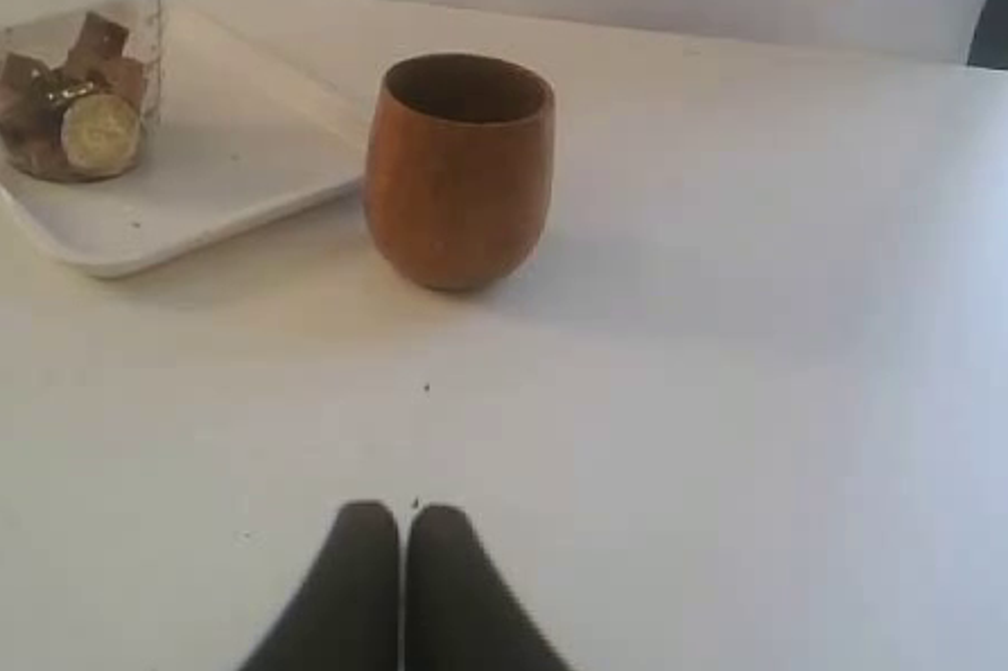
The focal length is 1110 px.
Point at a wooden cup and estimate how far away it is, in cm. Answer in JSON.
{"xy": [462, 147], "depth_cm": 39.5}
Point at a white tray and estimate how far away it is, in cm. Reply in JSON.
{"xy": [254, 143], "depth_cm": 53.8}
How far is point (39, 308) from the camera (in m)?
0.418
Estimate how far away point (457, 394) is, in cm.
39.3
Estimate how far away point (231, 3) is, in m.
0.696
